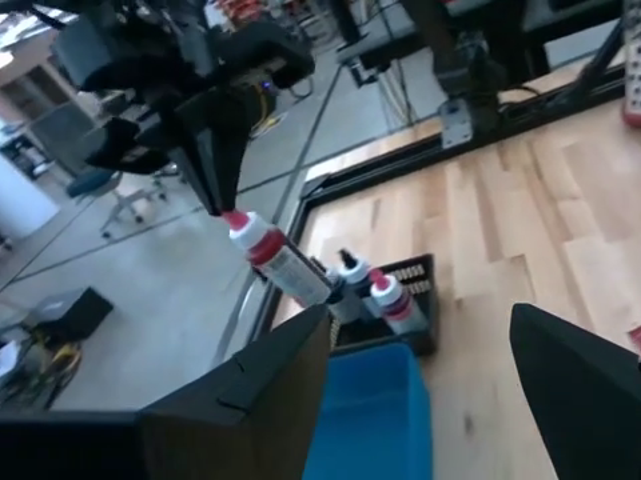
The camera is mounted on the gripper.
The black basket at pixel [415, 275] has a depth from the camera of 20.3 inches.
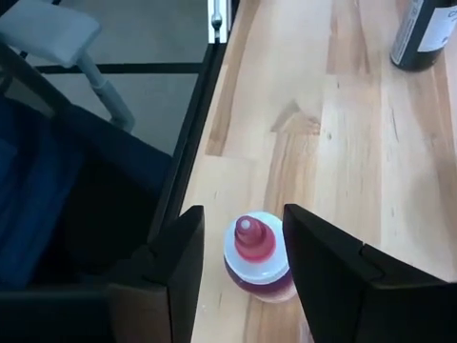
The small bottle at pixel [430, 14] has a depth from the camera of 7.9 inches.
